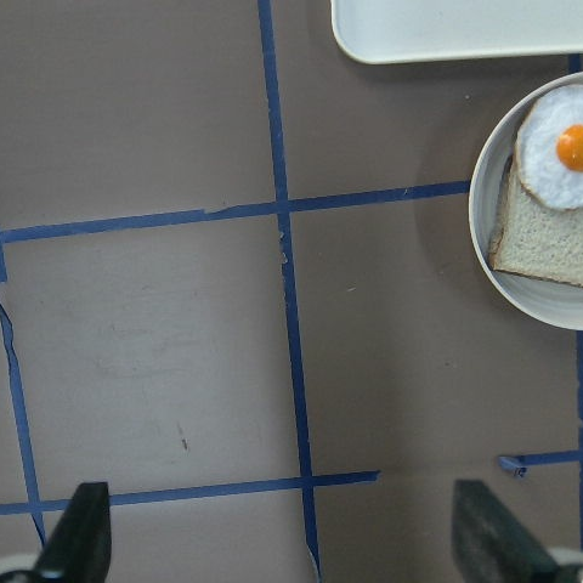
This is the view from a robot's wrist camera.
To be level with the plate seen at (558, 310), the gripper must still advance 12 inches.
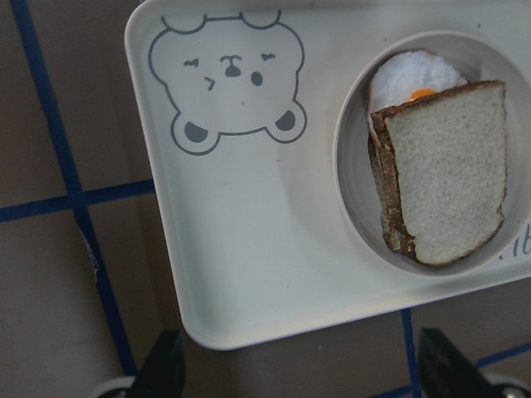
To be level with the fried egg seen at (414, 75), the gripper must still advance 5 inches.
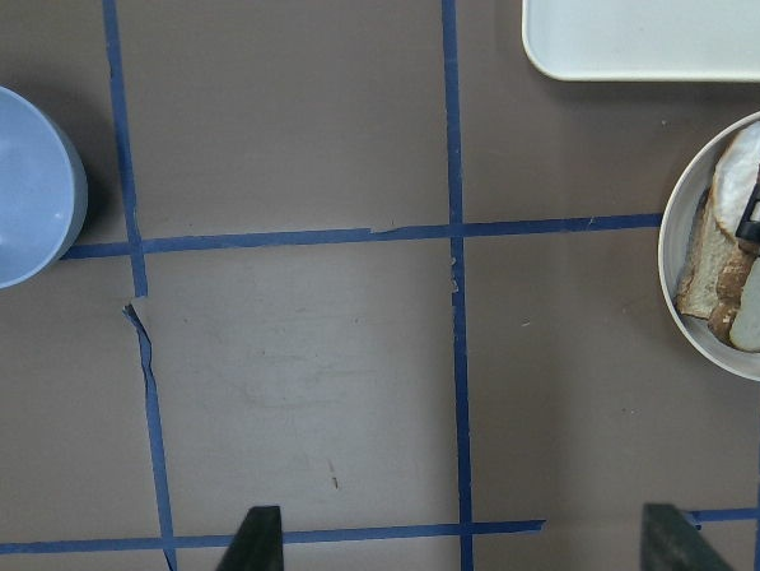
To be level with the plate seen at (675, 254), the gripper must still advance 11 inches.
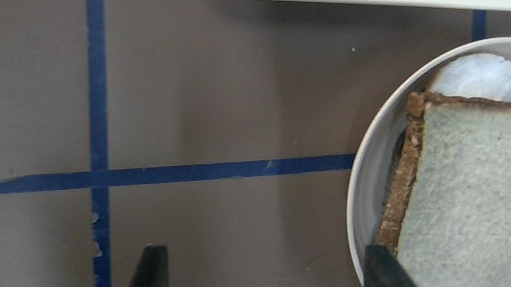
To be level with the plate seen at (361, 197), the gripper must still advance 4 inches.
